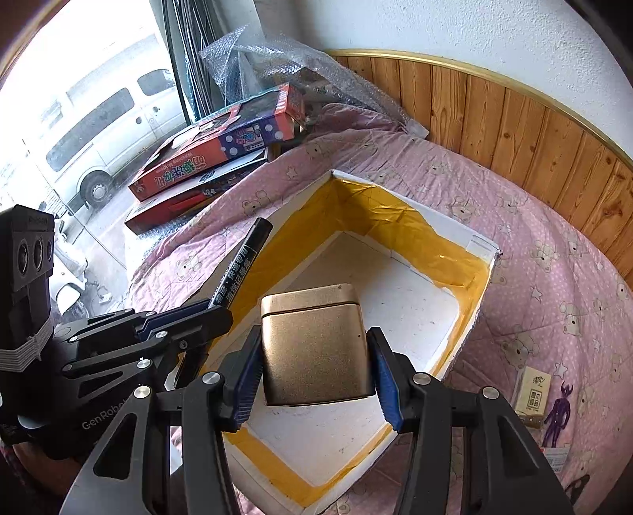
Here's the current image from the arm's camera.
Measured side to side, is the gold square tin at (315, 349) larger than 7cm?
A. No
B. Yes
A.
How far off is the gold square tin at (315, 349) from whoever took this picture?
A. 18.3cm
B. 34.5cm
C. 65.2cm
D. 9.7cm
D.
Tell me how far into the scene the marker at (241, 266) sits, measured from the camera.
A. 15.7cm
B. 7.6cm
A.
